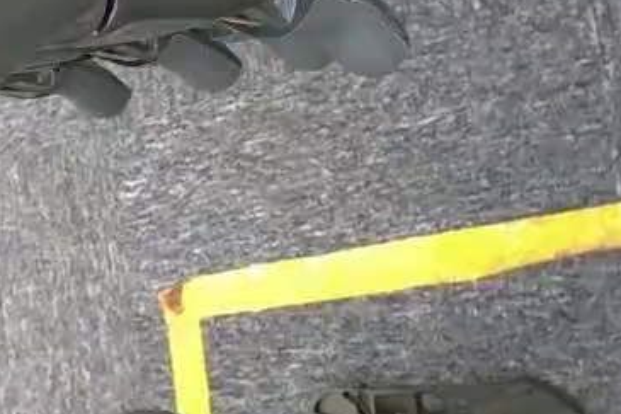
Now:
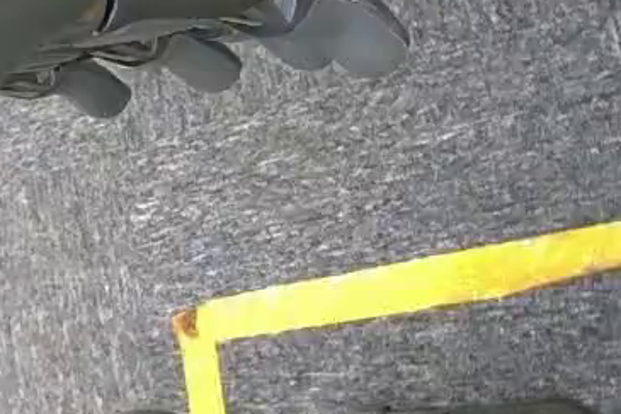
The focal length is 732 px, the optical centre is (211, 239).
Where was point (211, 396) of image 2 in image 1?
[195, 370]
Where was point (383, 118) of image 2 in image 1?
[366, 101]
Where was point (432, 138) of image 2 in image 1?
[413, 122]
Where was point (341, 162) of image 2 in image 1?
[324, 144]
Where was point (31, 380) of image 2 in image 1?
[21, 353]
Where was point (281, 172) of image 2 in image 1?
[266, 153]
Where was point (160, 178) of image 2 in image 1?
[148, 156]
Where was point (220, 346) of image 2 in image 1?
[204, 322]
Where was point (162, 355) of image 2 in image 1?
[148, 330]
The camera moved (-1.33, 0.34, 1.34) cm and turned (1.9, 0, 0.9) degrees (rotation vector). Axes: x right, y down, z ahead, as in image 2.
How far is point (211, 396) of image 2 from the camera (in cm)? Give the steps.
Same point in image 1: (195, 370)
Lens distortion: small
Without the rotation = (195, 370) rotated by (-1.9, 0, -0.9) degrees = (197, 395)
Disparity in x = 197 - 211 = -14 px
Pixels from centre = 197 - 211 = -14 px
Depth = (focal length × move right - pixels from centre × move ahead) / disparity = (732 × (-1.33) - (-14) × 1.34) / (-14) = (-973.56 - (-18.76)) / (-14) = -954.8 / (-14) = 68.2 cm
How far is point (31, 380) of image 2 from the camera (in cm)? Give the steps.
Same point in image 1: (21, 353)
Lens distortion: small
Without the rotation = (21, 353) rotated by (-1.9, 0, -0.9) degrees = (22, 381)
Disparity in x = 22 - 31 = -9 px, too small to triangulate
Estimated depth ≈ 78.1 cm
